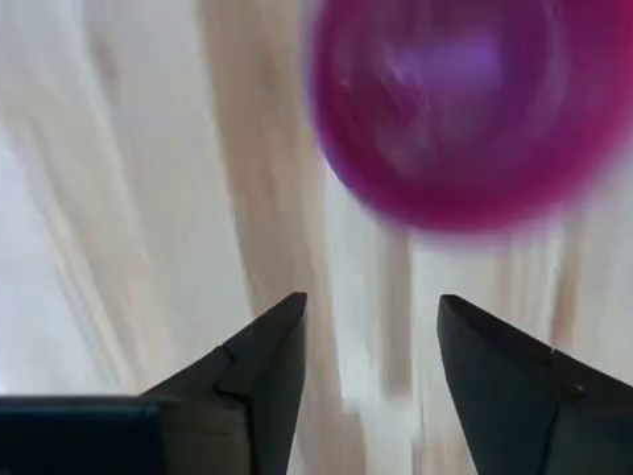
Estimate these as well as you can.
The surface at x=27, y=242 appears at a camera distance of 216 mm.
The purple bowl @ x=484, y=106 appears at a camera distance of 201 mm.
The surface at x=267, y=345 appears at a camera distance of 77 mm.
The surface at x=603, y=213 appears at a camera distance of 244 mm.
